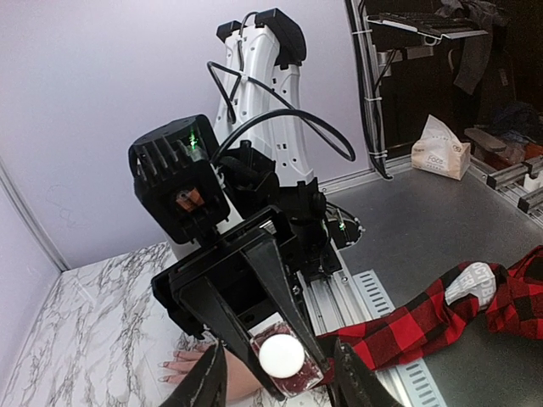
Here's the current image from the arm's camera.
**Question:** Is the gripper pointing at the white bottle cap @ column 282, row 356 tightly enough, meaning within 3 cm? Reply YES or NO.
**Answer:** YES.

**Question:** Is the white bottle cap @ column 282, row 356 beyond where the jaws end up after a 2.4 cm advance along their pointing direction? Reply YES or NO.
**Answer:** NO.

